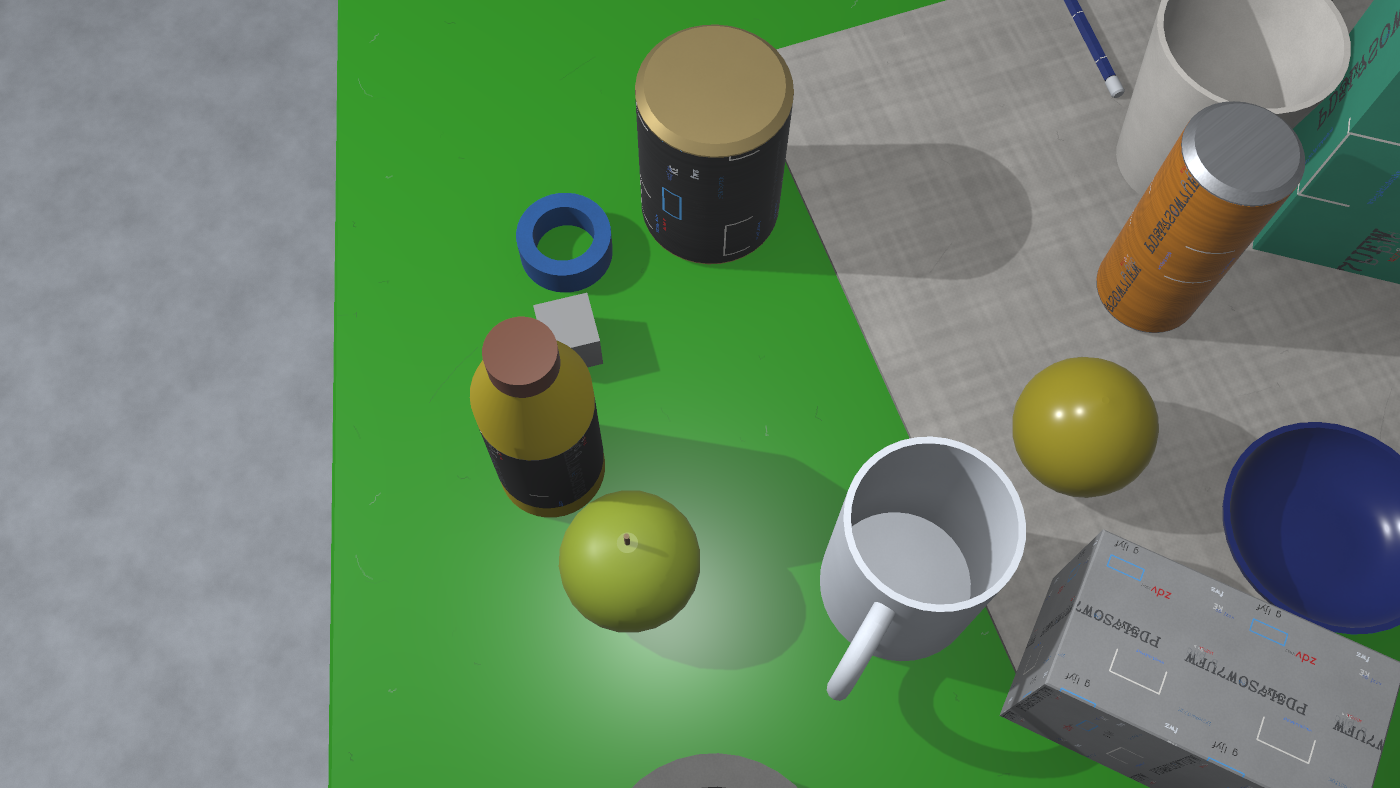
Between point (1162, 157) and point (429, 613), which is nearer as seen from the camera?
point (429, 613)

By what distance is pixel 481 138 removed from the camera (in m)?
0.71

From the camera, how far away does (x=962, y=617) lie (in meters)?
0.53

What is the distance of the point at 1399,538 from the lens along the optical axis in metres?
0.62

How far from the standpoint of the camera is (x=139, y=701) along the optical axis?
135.4 centimetres

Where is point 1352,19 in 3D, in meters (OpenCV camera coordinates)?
(0.379, -0.217, 0.749)

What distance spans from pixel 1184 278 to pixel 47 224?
1415 millimetres

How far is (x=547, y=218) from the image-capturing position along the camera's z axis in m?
0.68

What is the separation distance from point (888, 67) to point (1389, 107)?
0.26 m

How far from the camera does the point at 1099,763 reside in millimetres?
583

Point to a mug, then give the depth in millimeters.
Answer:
(919,549), 618 millimeters

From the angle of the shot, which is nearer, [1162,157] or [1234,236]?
[1234,236]

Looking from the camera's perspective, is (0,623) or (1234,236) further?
(0,623)

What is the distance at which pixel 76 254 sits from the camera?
1.56 metres

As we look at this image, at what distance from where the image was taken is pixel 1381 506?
62.4 centimetres

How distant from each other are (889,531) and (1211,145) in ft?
0.74

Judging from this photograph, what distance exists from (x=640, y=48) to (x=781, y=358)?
209 mm

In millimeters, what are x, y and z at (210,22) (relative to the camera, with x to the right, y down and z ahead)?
(-643, -488, 1694)

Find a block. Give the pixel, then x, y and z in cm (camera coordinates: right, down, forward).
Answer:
(573, 326), at (-6.3, -3.3, 63.9)
